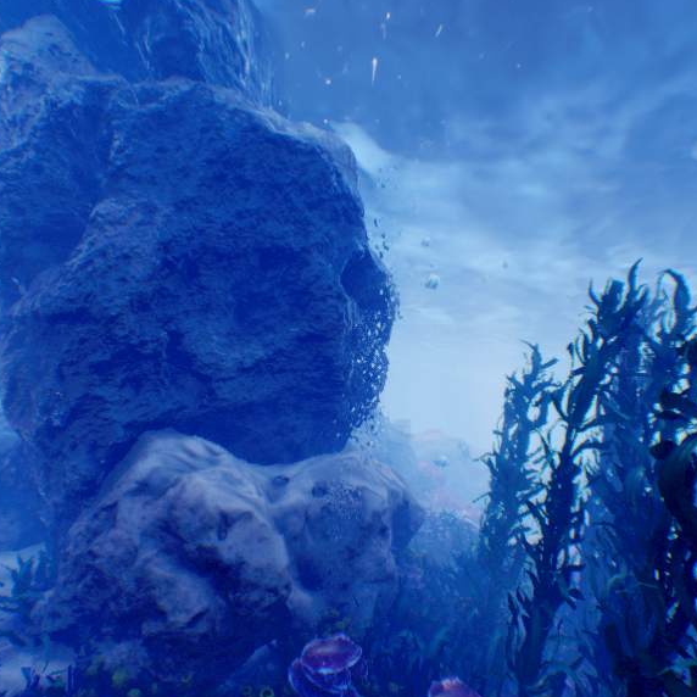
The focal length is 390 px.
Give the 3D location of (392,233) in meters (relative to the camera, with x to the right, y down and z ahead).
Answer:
(2.18, -5.56, 19.20)

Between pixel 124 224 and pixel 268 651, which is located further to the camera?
pixel 124 224

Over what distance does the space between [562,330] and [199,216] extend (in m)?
29.1

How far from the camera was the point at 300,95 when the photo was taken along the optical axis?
456 inches

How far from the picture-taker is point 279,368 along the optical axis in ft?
26.8

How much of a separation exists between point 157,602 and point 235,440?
3.72 metres

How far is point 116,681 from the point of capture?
460 centimetres

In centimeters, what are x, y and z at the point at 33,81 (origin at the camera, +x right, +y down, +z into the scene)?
(-568, -481, 730)

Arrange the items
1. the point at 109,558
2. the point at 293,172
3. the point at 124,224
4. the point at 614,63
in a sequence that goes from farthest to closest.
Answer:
the point at 614,63
the point at 293,172
the point at 124,224
the point at 109,558

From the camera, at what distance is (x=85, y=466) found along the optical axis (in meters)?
6.55

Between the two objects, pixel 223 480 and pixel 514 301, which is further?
pixel 514 301

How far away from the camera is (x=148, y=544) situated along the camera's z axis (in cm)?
520

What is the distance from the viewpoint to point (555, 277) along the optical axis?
789 inches

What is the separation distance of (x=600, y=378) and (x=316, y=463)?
5.32 meters

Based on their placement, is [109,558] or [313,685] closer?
[313,685]

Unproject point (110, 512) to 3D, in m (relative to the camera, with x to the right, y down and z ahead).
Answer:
(-3.62, 2.50, 5.87)

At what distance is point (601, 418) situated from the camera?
4.43 meters

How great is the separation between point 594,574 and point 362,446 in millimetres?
9903

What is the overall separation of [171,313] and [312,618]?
5667mm

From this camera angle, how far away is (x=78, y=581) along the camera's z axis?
5743 millimetres

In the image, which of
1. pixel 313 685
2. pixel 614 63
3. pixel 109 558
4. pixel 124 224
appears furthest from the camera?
pixel 614 63

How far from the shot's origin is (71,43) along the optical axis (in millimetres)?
7858

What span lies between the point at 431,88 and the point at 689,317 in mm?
8643
